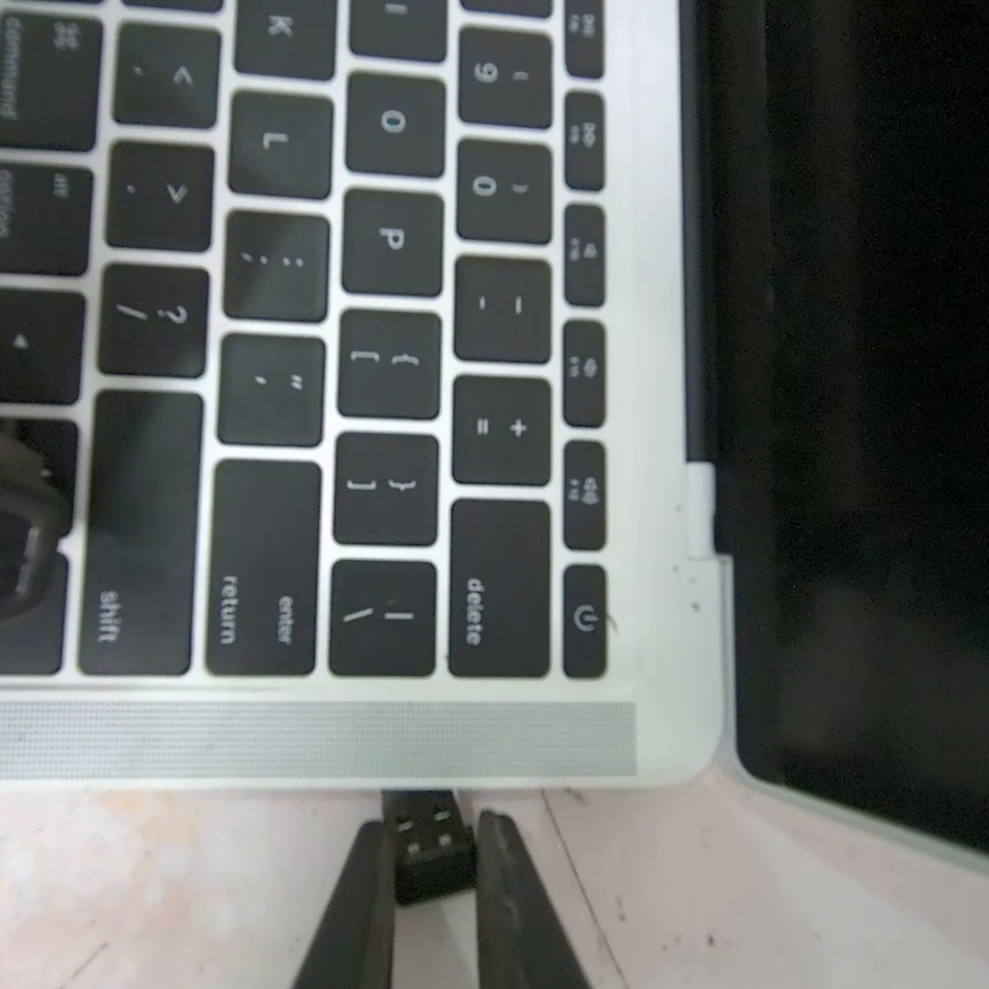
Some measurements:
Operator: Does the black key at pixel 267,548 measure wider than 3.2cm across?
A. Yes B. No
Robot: B. No
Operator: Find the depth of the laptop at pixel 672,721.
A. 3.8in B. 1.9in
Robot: A. 3.8in
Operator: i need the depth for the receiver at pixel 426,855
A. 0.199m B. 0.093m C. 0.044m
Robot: B. 0.093m
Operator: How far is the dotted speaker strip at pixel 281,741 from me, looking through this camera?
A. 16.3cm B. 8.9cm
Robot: B. 8.9cm
